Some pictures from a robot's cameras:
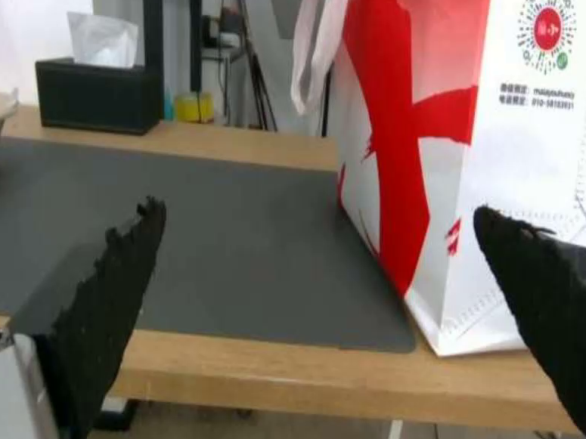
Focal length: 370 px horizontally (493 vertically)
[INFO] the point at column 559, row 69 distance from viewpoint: 26 cm
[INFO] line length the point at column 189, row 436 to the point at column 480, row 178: 115 cm
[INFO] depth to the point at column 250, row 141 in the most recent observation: 77 cm
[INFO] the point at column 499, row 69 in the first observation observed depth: 25 cm
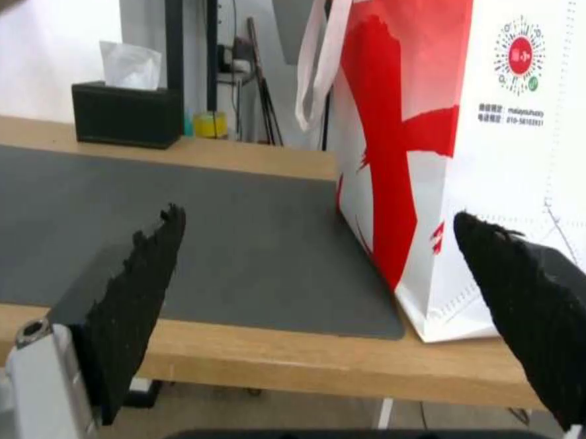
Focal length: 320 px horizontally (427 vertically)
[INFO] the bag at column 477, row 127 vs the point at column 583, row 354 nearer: the point at column 583, row 354
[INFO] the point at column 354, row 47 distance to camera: 33 cm
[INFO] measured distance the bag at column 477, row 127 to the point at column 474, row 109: 1 cm
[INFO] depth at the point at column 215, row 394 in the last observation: 121 cm
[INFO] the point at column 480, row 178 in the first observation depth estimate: 27 cm
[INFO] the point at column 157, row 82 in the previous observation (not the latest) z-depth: 78 cm
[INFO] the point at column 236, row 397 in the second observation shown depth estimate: 120 cm
